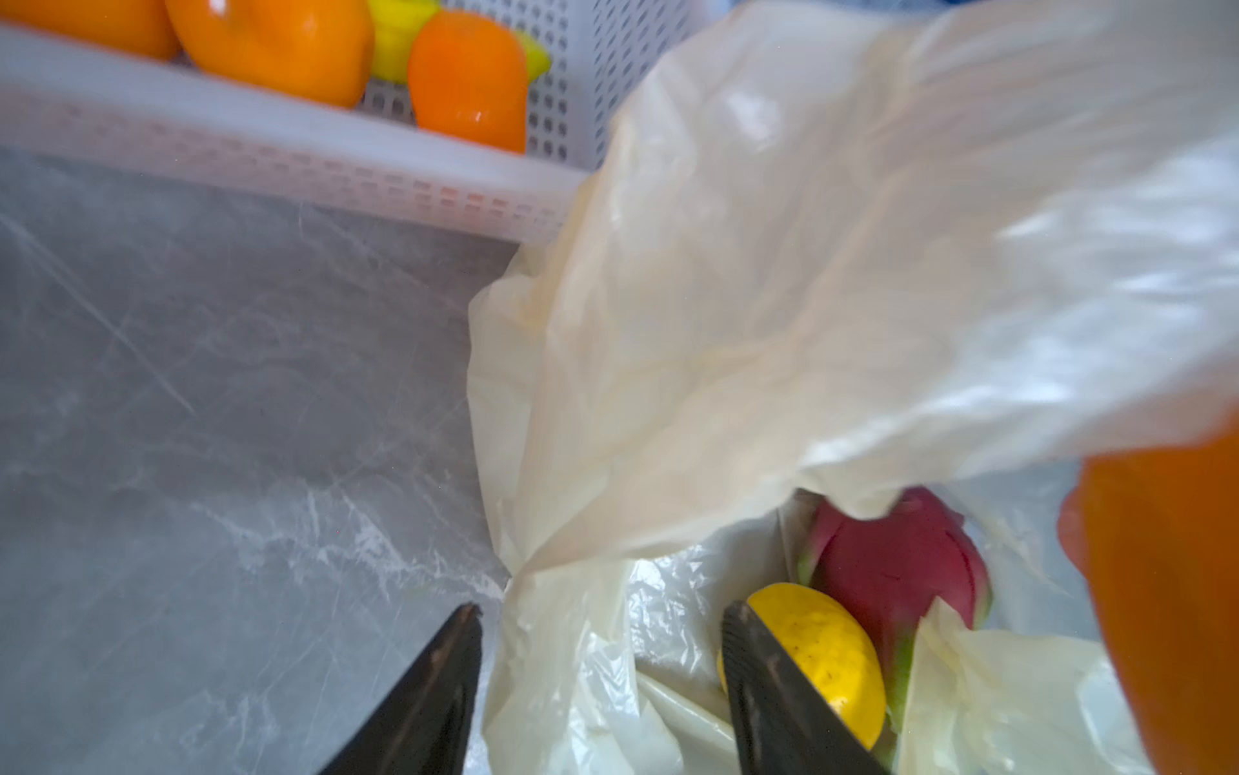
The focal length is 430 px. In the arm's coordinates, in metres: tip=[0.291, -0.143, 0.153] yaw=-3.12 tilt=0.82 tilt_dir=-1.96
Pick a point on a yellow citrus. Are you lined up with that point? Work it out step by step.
Yellow citrus: pixel (825, 650)
Spot straight below the gripper: (502, 560)
Gap right in the image ≈ 0.147 m
Gap up in the image ≈ -0.040 m
Image right, in the arm's axes = (cos(yaw), sin(yaw)) = (cos(-3.12), sin(-3.12)) = (-1.000, -0.022)
Image up, in the arm's axes = (-sin(yaw), cos(yaw)) = (0.022, -1.000)
Move = gap right × image right + gap up × image up = 0.147 × (-1.000, -0.022) + (-0.040) × (0.022, -1.000) = (-0.148, 0.037) m
New position = tip + move = (0.291, -0.143) + (-0.148, 0.037) = (0.143, -0.106) m
Length of the move = √((-0.148)² + 0.037²) = 0.153 m
Lined up (within 0.02 m)? 0.153 ≥ 0.02, so no
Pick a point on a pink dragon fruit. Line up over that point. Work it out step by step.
Pink dragon fruit: pixel (899, 564)
Spot straight below the gripper: (502, 560)
Gap right in the image ≈ 0.206 m
Gap up in the image ≈ -0.006 m
Image right, in the arm's axes = (cos(yaw), sin(yaw)) = (cos(-3.12), sin(-3.12)) = (-1.000, -0.022)
Image up, in the arm's axes = (-sin(yaw), cos(yaw)) = (0.022, -1.000)
Move = gap right × image right + gap up × image up = 0.206 × (-1.000, -0.022) + (-0.006) × (0.022, -1.000) = (-0.206, 0.001) m
New position = tip + move = (0.291, -0.143) + (-0.206, 0.001) = (0.085, -0.142) m
Length of the move = √((-0.206)² + 0.001²) = 0.206 m
Lined up before the move (within 0.02 m)? 0.206 ≥ 0.02, so no
